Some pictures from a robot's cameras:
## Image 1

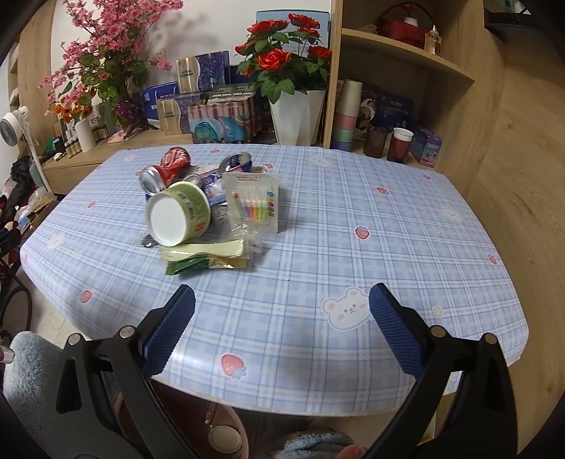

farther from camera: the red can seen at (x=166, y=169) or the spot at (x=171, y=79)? the spot at (x=171, y=79)
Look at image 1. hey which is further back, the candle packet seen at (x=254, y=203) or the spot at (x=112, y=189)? the spot at (x=112, y=189)
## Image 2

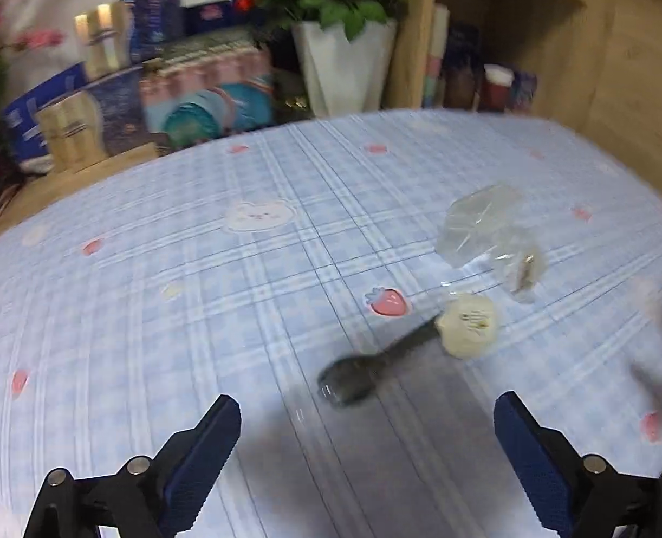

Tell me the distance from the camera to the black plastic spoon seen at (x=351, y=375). 18.9 cm
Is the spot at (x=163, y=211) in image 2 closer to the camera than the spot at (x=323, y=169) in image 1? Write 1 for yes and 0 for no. 1
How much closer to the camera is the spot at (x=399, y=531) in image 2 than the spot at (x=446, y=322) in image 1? 9.4 cm
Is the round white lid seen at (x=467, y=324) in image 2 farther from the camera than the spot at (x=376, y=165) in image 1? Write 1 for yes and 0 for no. 0
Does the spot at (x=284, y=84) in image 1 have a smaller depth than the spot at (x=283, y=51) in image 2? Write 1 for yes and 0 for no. 1
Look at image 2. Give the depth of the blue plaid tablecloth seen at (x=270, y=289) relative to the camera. 24.2 cm
